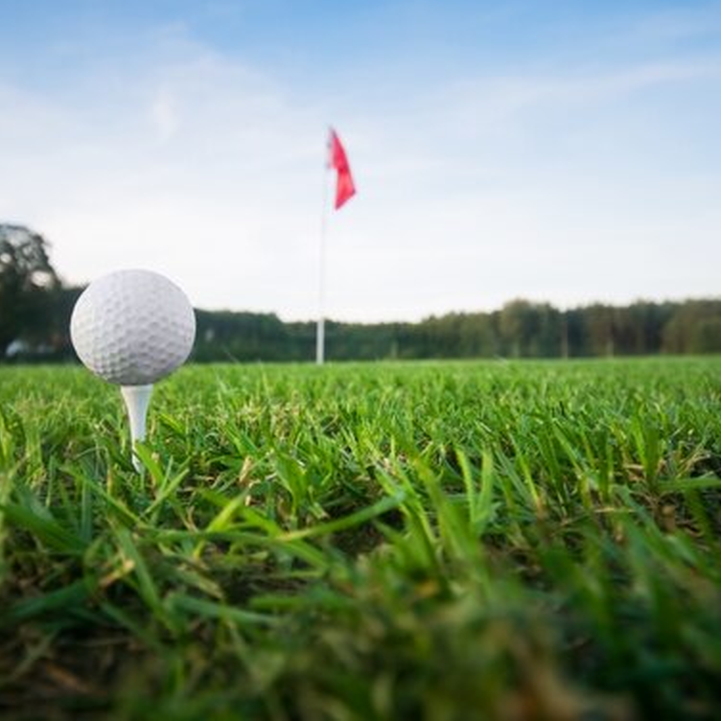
Prompt: Estimate depth: the white golf tee at pixel (137, 415). Round it.
Response: approximately 24 cm

Prompt: How wide does the golf ball at pixel (133, 326) measure? Round it.
Response: approximately 4 cm

Prompt: Find the real distance, not the image one, between the golf ball at pixel (133, 326) and the white golf tee at pixel (137, 415). Round it.
Response: approximately 3 cm

